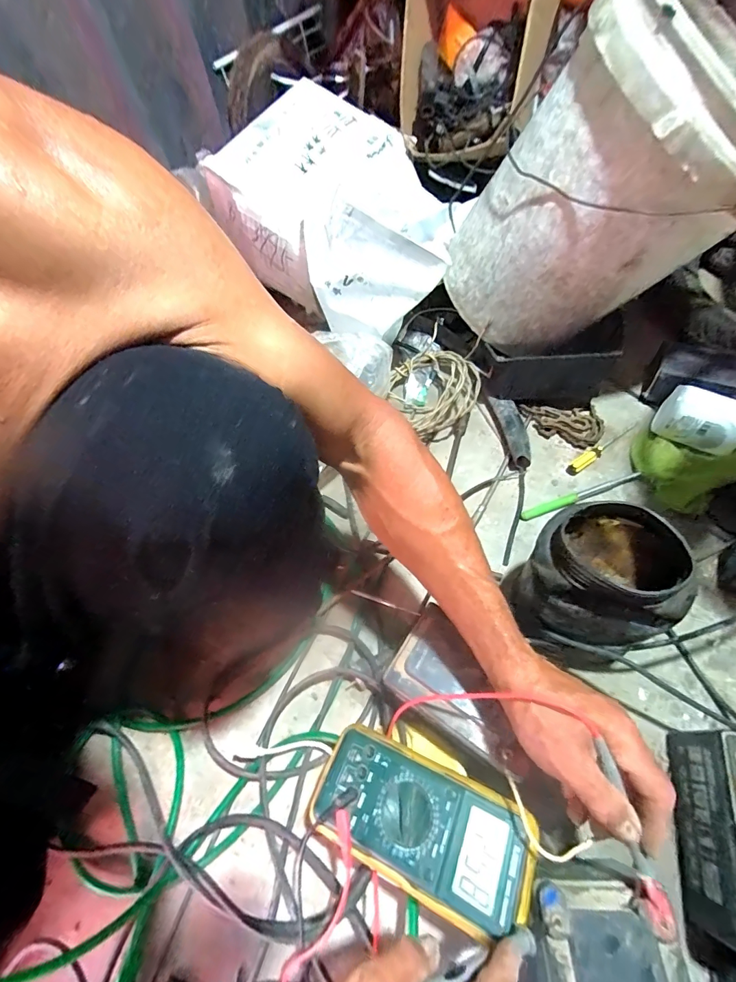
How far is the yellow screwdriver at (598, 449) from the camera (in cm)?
64.1
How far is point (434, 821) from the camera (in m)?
0.33
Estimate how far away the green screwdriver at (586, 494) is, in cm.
60.2
